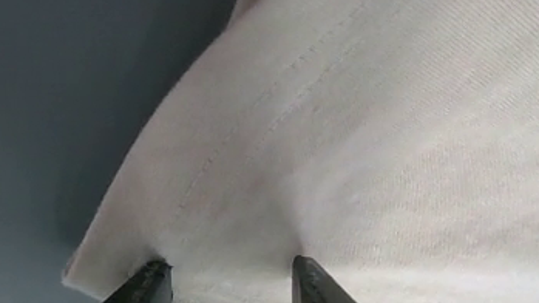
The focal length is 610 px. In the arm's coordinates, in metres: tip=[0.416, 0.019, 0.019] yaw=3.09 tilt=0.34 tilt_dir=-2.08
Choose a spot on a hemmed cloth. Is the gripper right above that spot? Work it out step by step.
Hemmed cloth: at (447, 133)
Where the gripper would land: (226, 273)
Offset right in the image: about 0.050 m
Offset up in the image: about 0.035 m
Image right, in the arm's axes = (cos(yaw), sin(yaw)) = (cos(3.09), sin(3.09)) = (-0.999, 0.052)
Image up, in the arm's axes = (-sin(yaw), cos(yaw)) = (-0.052, -0.999)
Move = offset right * image right + offset up * image up = 0.050 * (-0.999, 0.052) + 0.035 * (-0.052, -0.999) = (-0.052, -0.032) m
Target = tip + move = (0.416, 0.019) + (-0.052, -0.032) = (0.364, -0.013) m
Distance to move = sqrt((-0.052)^2 + (-0.032)^2) = 0.061 m
Lined up (within 0.02 m)? 0.061 >= 0.02, so no
